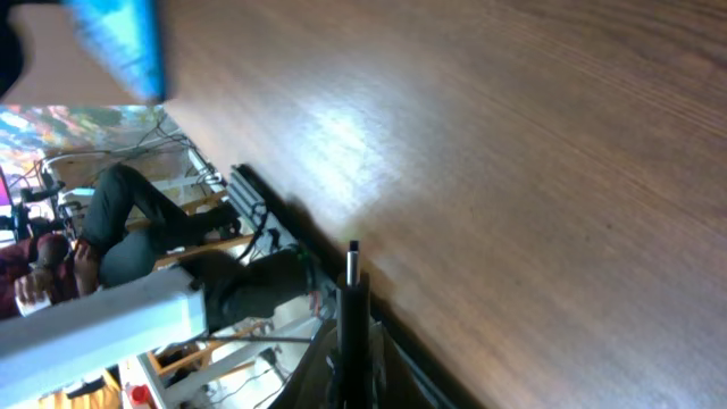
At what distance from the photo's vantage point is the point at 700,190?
21.8cm

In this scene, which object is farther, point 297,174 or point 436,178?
point 297,174

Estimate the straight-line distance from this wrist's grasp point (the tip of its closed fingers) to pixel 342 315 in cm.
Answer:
1.8

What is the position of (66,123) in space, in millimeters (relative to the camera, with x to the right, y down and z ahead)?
(-1707, -468, 2122)

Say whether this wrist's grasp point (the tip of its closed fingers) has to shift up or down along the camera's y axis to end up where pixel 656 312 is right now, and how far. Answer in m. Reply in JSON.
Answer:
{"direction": "down", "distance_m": 0.038}

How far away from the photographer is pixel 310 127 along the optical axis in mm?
448

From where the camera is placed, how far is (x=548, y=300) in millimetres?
293

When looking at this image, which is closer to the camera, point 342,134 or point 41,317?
point 41,317

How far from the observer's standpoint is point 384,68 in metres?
0.355

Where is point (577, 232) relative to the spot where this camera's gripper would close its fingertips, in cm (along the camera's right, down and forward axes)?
(15.9, -1.4, 17.3)

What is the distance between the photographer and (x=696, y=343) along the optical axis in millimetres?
234

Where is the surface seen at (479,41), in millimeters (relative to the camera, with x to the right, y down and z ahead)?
(94, -127, 287)

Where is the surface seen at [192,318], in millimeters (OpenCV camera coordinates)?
(-159, 109, 347)

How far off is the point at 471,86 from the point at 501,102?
0.029 metres

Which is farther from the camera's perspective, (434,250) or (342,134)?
(342,134)

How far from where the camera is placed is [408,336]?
1.344 feet

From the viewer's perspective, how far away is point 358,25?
1.201 ft

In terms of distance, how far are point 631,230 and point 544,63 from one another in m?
0.129

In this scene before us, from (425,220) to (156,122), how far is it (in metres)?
2.546

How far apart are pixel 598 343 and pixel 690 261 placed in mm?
87

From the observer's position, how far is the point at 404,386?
2.39 inches

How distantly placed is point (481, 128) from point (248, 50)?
35.7cm

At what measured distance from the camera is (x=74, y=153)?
2.120 metres

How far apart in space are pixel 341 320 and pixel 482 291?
0.925ft

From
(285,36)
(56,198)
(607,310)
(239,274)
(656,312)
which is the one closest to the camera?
(656,312)

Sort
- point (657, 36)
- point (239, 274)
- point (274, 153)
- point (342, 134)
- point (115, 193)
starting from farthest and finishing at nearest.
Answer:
point (115, 193) > point (274, 153) > point (342, 134) > point (239, 274) > point (657, 36)

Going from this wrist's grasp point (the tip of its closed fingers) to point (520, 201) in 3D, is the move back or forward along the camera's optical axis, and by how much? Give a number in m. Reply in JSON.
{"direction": "forward", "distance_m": 0.198}
